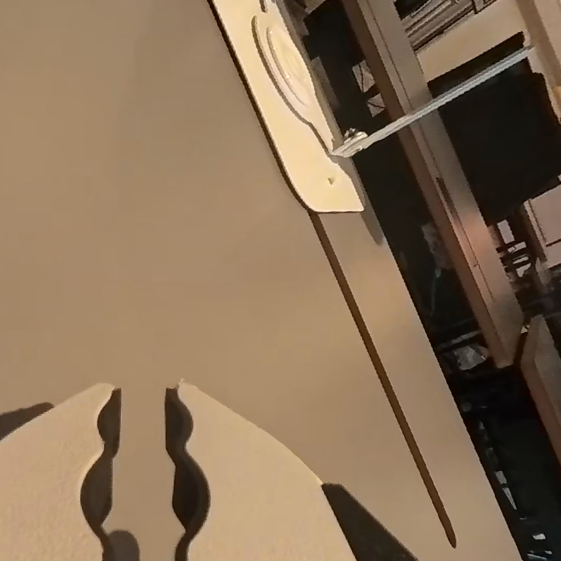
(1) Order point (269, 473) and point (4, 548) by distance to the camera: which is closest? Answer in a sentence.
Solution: Point (4, 548) is in front.
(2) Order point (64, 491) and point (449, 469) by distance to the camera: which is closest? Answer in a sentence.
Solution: Point (64, 491) is in front.
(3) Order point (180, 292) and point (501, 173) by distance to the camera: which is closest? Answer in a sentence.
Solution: Point (180, 292) is in front.
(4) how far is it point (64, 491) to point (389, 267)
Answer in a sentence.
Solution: It's about 47.9 centimetres.
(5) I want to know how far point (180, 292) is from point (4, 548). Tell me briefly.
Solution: Best guess: 16.9 centimetres.
